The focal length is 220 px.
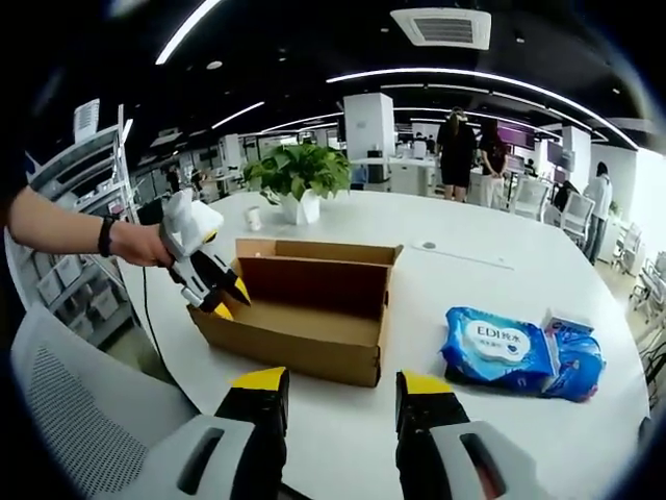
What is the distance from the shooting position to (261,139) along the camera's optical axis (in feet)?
16.70

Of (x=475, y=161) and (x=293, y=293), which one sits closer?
(x=293, y=293)

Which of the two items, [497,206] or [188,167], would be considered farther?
[188,167]

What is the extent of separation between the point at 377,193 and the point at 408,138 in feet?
18.12

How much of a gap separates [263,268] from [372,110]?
5.76 meters

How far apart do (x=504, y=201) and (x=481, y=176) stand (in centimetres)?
47.0

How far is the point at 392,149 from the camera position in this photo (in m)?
5.11

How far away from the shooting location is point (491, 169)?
2.06m

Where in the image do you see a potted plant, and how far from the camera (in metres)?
[302, 173], 0.650 metres

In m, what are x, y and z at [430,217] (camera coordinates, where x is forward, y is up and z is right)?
(0.778, 0.197, 0.336)

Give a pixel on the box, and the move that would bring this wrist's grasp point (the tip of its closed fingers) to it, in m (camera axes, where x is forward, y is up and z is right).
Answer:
(302, 313), offset (0.255, -0.023, -0.082)

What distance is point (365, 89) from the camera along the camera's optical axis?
409.9 cm

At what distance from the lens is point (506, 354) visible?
0.21 metres

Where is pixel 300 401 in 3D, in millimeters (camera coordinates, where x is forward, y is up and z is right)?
(239, -168, -53)

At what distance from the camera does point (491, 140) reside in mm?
1903

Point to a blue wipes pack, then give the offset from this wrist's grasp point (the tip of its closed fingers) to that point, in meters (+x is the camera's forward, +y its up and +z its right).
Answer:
(501, 349), offset (0.097, -0.053, 0.201)

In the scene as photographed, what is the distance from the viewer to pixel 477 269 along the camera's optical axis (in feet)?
1.50

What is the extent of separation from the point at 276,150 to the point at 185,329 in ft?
1.88

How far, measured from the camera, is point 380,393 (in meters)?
0.24

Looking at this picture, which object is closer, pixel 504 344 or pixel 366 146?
pixel 504 344
